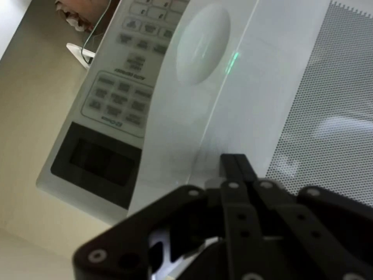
What's the range from the camera to the point at <48, 209> (cm)? Roughly is fine. Leave out the unit. Answer: 220
distance camera the point at <84, 193>
Use cm. Roughly is fine. Leave out the unit. Answer: 24
does the point at <24, 186> sit closer to the lens than the point at <136, 148> does
(yes/no) Answer: no
Determine the distance from the point at <137, 252> to the point at <16, 113>. Use cm. Roughly is fine. Leave out the unit. Answer: 249
Depth-wise, which is further back, the point at <16, 113> or the point at <112, 132>? Answer: point at <16, 113>
I'd like the distance from the camera to the point at <137, 252>. Use cm. Roughly is fine. Leave out the unit. Answer: 9
what is distance between the point at <136, 148> and the point at <24, 186>
Use cm. Roughly is fine. Leave out the unit. Answer: 233
